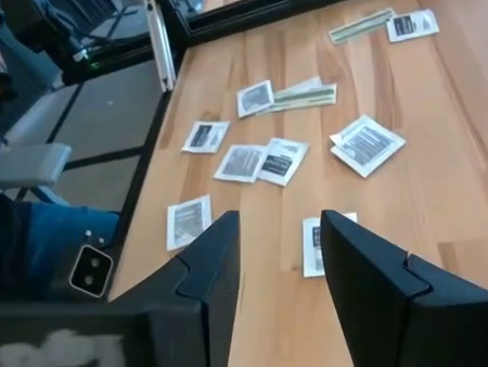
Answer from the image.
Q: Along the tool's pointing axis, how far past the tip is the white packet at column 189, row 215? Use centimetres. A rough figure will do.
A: About 25 centimetres.
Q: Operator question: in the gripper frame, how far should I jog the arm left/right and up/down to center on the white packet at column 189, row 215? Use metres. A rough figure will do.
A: Go 0.08 metres left and 0.13 metres down.
